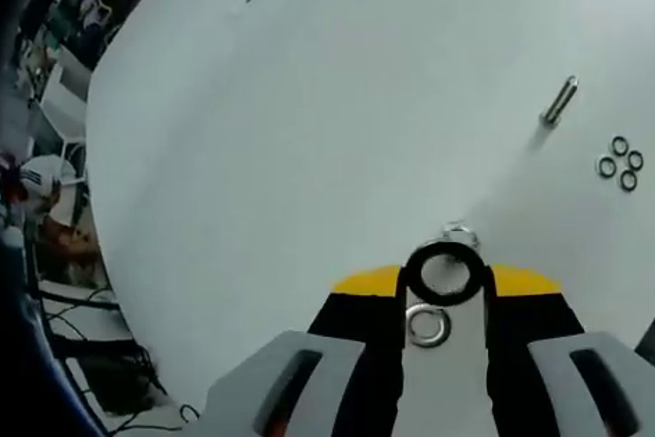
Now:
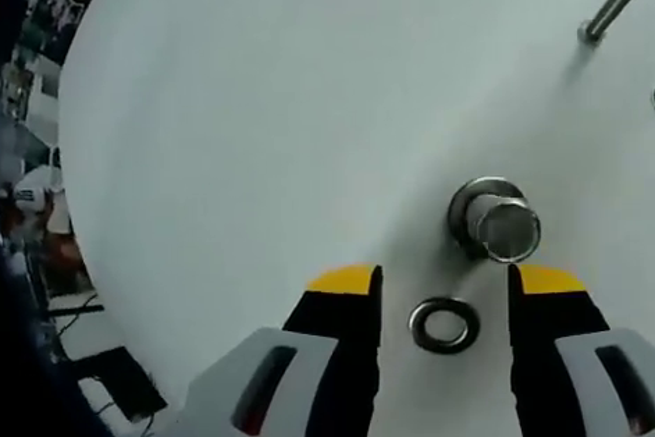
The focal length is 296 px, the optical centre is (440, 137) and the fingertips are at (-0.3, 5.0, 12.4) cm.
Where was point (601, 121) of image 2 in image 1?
[551, 185]
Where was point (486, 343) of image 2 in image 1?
[461, 342]
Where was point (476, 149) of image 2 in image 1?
[454, 201]
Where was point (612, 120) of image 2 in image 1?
[560, 184]
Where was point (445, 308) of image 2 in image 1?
[428, 309]
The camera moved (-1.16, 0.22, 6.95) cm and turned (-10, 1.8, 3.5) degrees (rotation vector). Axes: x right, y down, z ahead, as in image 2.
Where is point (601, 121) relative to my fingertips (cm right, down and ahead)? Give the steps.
Match in image 1: (551, 185)
Lens distortion: too large to triangulate
Depth by eye ~ 14.9 cm
Right of the camera ~ 9.1 cm
Down from the camera ~ -0.9 cm
From the fingertips = (right, down, depth) - fingertips = (9.1, -0.9, 14.9) - (-0.3, 5.0, 12.4) = (9.4, -5.9, 2.5) cm
Would the fingertips close on that exact spot? no
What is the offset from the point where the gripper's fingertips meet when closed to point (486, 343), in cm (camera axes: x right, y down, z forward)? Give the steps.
Match in image 1: (461, 342)
Lens distortion: too large to triangulate
Depth by eye ~ 13.0 cm
Right of the camera ~ 2.4 cm
Down from the camera ~ 11.1 cm
From the fingertips = (right, down, depth) - fingertips = (2.4, 11.1, 13.0) - (-0.3, 5.0, 12.4) = (2.7, 6.1, 0.6) cm
Would the fingertips close on that exact spot? no
